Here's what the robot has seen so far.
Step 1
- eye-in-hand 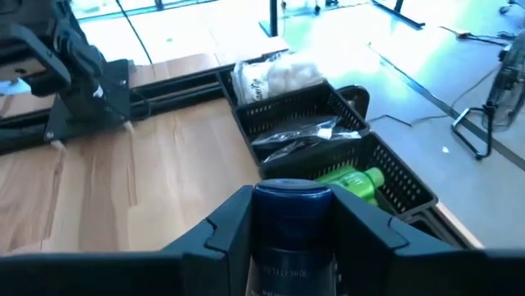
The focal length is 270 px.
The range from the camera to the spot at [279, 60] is 15 inches.
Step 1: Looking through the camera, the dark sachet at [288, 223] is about 3 inches away.
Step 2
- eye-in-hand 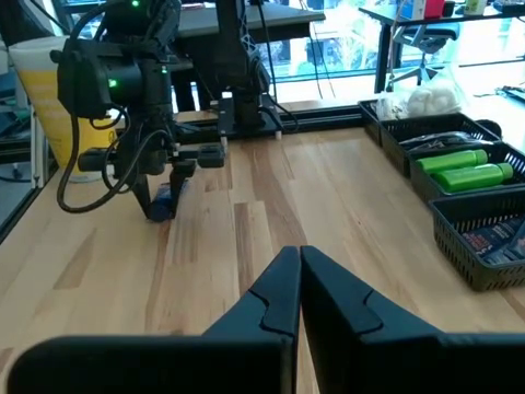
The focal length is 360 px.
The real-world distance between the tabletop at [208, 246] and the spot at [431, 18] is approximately 87 inches.
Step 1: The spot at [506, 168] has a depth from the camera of 53 inches.
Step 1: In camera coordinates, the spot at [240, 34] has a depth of 100 inches.
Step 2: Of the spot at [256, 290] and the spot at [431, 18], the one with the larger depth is the spot at [431, 18].
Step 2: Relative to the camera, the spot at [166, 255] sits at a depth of 17 inches.
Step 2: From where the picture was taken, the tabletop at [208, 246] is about 18 inches away.
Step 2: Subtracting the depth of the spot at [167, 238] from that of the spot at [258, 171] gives 5 inches.
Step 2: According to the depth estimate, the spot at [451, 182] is 18 inches from the camera.
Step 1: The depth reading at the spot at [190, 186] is 14 inches.
